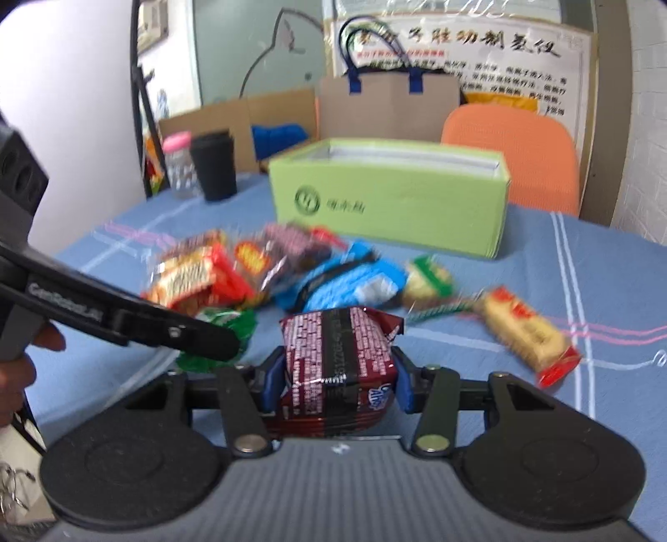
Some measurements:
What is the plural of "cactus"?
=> Cacti or cactuses.
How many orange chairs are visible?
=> Just one.
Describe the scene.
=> A black gripper is holding a wrapped item above a table covered with a blue cloth. Several colourful snack packets lie behind it, with a box, a paper bag and a chair further back. A poster with Chinese writing is on the wall in the background.
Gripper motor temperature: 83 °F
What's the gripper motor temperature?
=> The gripper motor temperature is 83 °F.
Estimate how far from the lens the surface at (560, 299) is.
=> 9.7 in
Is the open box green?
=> Yes, light green.
